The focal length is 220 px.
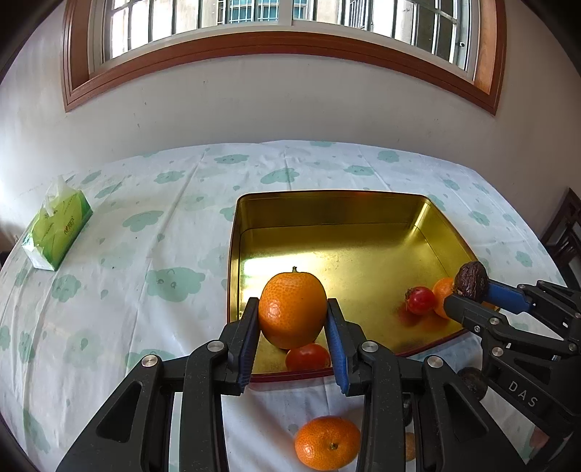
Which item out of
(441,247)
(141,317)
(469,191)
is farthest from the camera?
(469,191)

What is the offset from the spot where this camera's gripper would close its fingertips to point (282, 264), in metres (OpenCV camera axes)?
(-0.009, -0.016, 0.094)

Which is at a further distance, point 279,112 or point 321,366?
point 279,112

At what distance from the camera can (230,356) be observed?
7.2cm

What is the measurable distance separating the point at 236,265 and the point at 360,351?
0.14 meters

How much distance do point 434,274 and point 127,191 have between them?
496 mm

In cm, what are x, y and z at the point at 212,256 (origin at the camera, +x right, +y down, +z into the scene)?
(-8.5, 1.1, 22.8)

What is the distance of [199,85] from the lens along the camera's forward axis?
1.446 feet

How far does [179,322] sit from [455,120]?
34.70 inches

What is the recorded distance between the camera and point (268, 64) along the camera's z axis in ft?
1.39

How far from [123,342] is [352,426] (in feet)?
0.65

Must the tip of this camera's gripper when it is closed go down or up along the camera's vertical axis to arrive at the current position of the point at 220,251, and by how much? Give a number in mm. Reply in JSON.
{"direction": "up", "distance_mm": 29}

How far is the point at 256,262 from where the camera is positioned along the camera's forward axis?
225 mm

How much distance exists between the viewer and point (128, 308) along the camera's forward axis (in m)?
0.17

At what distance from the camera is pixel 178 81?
41.9cm

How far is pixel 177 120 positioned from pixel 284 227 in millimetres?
516

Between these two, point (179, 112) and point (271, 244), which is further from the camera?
point (179, 112)

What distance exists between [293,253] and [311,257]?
19 mm

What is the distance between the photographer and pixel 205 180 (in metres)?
0.34

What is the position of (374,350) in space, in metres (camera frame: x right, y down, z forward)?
(0.031, 0.039, 0.073)

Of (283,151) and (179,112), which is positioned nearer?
(283,151)

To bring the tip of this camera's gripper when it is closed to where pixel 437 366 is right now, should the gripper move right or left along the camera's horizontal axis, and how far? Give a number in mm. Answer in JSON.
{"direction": "right", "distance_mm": 53}

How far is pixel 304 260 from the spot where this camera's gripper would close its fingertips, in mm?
102

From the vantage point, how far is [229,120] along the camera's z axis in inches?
20.51

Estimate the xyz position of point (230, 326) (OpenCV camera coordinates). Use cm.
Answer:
(-2.7, 3.6, 9.3)

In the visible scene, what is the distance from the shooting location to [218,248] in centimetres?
23.7

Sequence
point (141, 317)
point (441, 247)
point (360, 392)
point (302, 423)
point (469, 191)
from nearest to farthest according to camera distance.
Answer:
point (360, 392) → point (302, 423) → point (141, 317) → point (441, 247) → point (469, 191)
